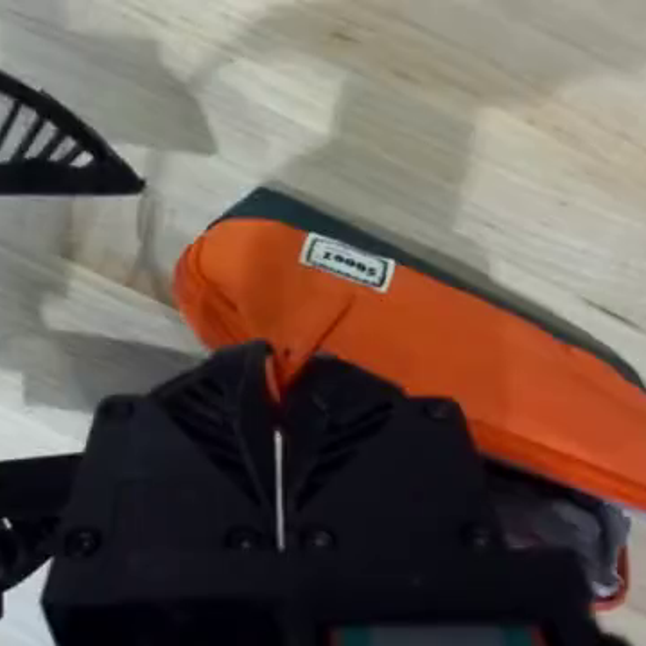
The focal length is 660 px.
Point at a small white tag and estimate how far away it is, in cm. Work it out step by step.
Pixel: (331, 257)
Edges: (303, 246), (391, 277)
Apparent span = √((391 − 303)² + (277 − 246)²) = 93 px
True span ≈ 3.3 cm
Depth = focal length × true span ÷ apparent span = 660 × 3.3 ÷ 93 = 23.4 cm
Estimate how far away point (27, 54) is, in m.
0.295
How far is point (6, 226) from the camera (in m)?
0.320
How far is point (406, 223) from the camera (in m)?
0.301
